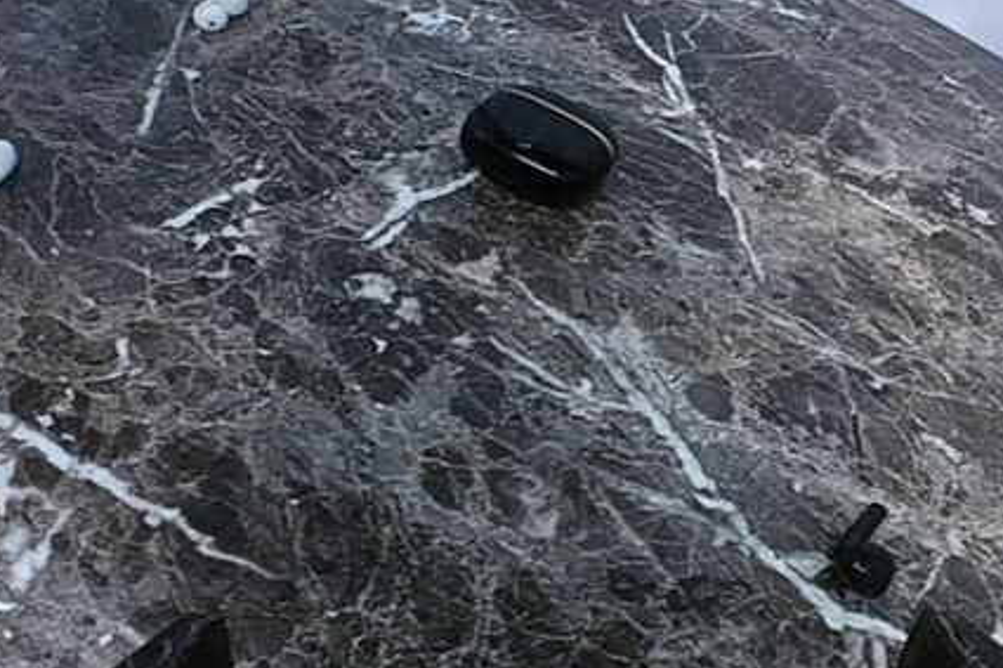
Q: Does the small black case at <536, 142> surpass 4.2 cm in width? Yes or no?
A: Yes.
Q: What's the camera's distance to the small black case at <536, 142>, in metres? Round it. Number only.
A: 0.28
